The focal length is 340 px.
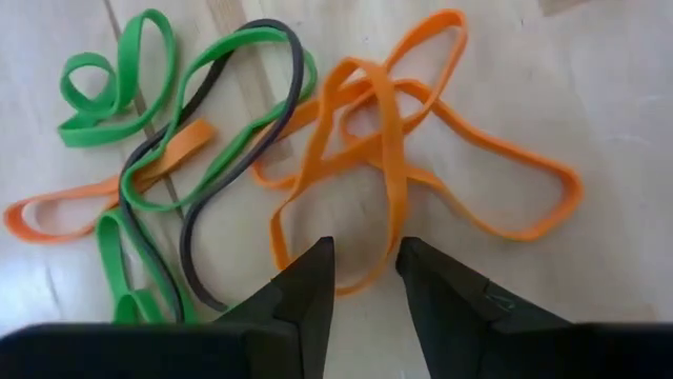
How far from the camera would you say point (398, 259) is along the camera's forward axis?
10.8 centimetres

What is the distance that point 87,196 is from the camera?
0.118 m

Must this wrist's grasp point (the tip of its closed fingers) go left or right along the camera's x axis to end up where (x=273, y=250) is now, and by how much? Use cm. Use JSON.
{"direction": "left", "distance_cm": 3.1}

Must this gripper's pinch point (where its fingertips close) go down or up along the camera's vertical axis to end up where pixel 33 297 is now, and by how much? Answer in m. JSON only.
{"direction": "down", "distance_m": 0.019}

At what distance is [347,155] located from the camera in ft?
0.346

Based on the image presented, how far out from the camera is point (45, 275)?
121mm

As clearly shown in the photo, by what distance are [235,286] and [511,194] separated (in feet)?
0.310

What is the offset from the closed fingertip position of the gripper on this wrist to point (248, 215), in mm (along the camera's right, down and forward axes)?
(-40, -12, 4)

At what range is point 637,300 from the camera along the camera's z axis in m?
0.103

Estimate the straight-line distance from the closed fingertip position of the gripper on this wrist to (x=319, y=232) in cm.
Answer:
1.8

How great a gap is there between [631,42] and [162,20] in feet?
0.483

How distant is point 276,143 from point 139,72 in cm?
5.5

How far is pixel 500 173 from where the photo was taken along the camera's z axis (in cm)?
10.6

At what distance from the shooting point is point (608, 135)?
0.102m

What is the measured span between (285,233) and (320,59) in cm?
5.8

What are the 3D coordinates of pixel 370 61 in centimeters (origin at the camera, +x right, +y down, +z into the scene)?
(0.9, -3.8, 9.9)

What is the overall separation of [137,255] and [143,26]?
0.079m

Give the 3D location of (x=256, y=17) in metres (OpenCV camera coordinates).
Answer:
(-0.028, -0.058, 0.113)

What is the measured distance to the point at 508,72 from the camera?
0.105 metres

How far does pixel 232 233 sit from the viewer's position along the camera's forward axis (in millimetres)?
114

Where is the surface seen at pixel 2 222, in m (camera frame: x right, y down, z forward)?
(-0.122, 0.011, 0.122)
